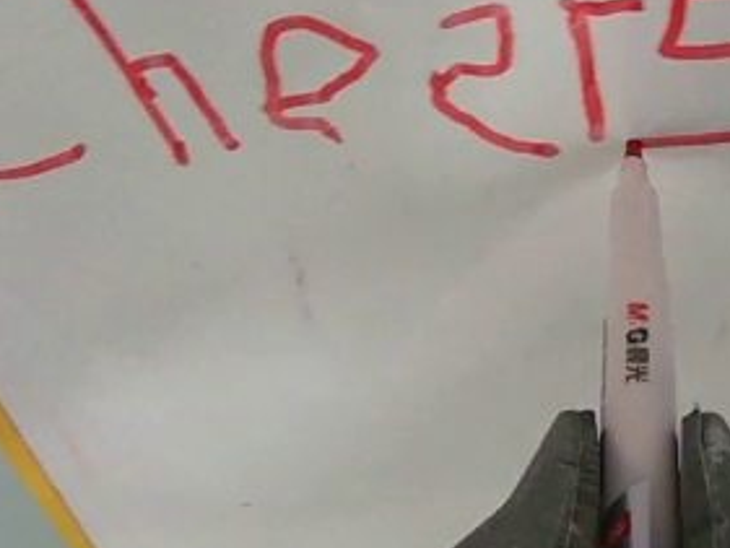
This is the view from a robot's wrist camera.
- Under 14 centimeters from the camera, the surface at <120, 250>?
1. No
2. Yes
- 1
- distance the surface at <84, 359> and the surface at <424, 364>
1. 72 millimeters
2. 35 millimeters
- 1
